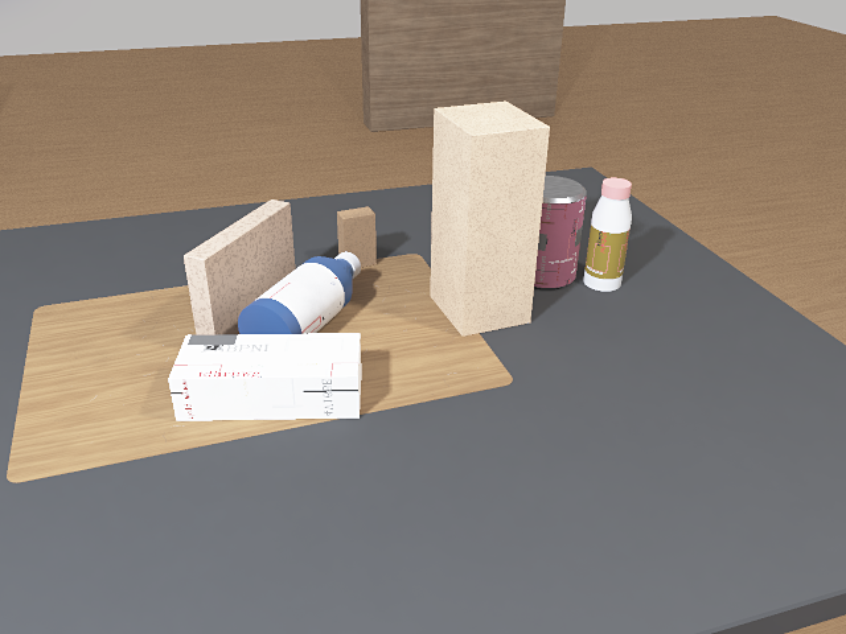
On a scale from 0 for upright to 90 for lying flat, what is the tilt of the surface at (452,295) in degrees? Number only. 0
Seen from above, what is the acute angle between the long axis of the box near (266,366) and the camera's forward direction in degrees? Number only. 87
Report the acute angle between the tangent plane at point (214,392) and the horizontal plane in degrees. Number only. 90
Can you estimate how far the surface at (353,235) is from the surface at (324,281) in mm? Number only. 134
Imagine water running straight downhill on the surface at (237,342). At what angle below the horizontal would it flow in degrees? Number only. 0
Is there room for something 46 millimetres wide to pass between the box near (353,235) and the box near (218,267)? Yep.
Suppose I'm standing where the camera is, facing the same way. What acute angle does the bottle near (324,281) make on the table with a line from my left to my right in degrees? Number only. 65
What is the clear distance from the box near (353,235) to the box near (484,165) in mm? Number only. 98
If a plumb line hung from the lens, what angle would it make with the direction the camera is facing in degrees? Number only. 59
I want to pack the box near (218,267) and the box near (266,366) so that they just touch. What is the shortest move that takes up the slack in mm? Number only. 29
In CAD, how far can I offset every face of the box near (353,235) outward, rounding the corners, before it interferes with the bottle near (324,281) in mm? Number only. 37
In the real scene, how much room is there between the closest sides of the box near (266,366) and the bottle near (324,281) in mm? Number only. 7
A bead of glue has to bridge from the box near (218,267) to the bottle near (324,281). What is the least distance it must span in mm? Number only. 16
